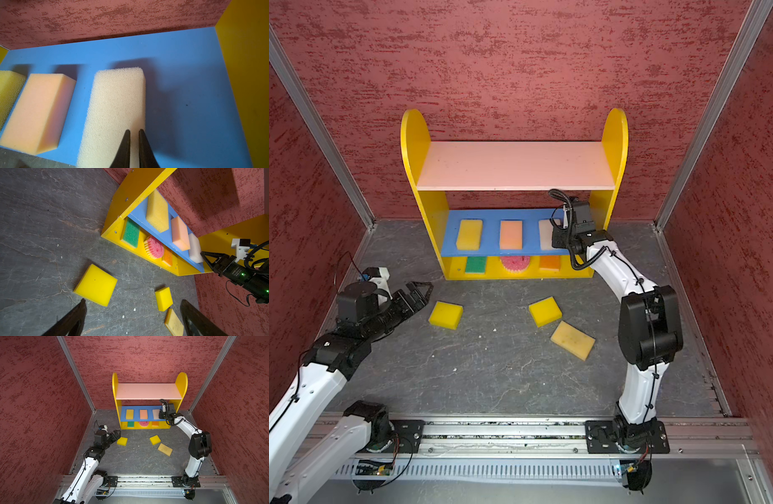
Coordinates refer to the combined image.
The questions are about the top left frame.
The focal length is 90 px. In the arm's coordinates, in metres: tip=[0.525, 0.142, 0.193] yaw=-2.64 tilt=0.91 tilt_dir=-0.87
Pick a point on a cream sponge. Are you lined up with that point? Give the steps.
Cream sponge: pixel (116, 109)
Going straight down, the gripper lands at: (131, 135)
Error right in the image: about -0.018 m
Error up in the image: about 0.026 m
Image right, in the arm's axes = (cos(yaw), sin(yaw)) = (cos(-2.64), sin(-2.64)) = (-0.877, -0.481)
Image up, in the arm's axes = (-sin(yaw), cos(yaw)) = (0.481, -0.877)
Move = error right * image right + error up * image up = -0.018 * (-0.877, -0.481) + 0.026 * (0.481, -0.877) = (0.028, -0.014) m
Target = tip + move = (0.525, 0.142) + (0.028, -0.014) = (0.553, 0.128) m
Length of the move = sqrt(0.028^2 + (-0.014)^2) = 0.031 m
Lined up (within 0.02 m)? 0.031 >= 0.02, so no
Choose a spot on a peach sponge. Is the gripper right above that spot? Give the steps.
Peach sponge: pixel (36, 110)
Going straight down, the gripper lands at: (131, 135)
Error right in the image: about -0.135 m
Error up in the image: about 0.028 m
Image right, in the arm's axes = (cos(yaw), sin(yaw)) = (cos(-2.64), sin(-2.64)) = (-0.877, -0.481)
Image up, in the arm's axes = (-sin(yaw), cos(yaw)) = (0.481, -0.877)
Move = error right * image right + error up * image up = -0.135 * (-0.877, -0.481) + 0.028 * (0.481, -0.877) = (0.132, 0.040) m
Target = tip + move = (0.525, 0.142) + (0.132, 0.040) = (0.657, 0.182) m
Length of the move = sqrt(0.132^2 + 0.040^2) = 0.138 m
Lined up (within 0.02 m)? 0.138 >= 0.02, so no
